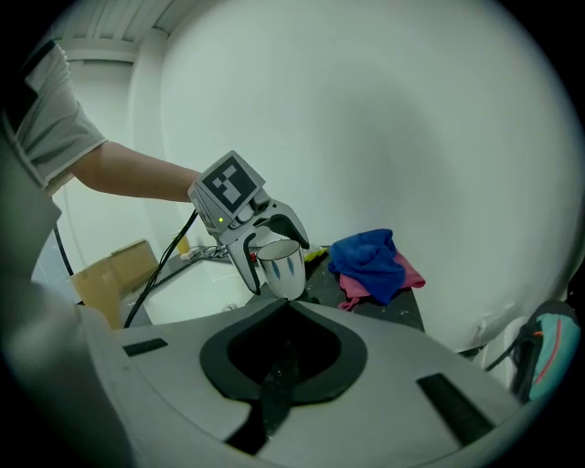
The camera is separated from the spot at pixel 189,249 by 64 cm.
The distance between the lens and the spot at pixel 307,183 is 38 cm.
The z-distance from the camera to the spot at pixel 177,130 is 49 cm.
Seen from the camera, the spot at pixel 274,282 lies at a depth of 21 cm.
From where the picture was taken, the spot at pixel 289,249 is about 25 cm away.
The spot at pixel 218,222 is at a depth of 16 cm.
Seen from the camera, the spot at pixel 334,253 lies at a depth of 29 cm.
